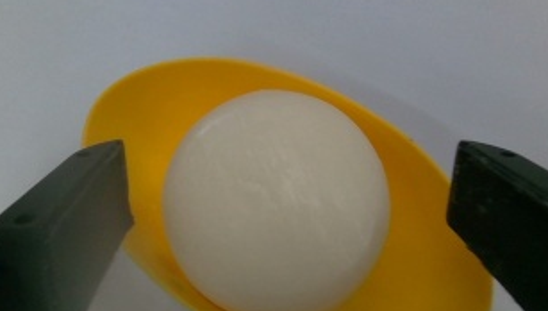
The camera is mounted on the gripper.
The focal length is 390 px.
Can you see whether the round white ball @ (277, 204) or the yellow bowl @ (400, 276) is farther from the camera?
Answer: The yellow bowl
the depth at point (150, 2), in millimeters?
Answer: 200 mm
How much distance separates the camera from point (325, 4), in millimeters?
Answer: 195 mm
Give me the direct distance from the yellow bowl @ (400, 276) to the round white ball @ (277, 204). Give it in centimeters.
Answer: 4.9 cm
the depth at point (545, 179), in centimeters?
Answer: 7.7 cm
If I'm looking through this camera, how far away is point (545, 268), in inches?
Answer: 2.8 in
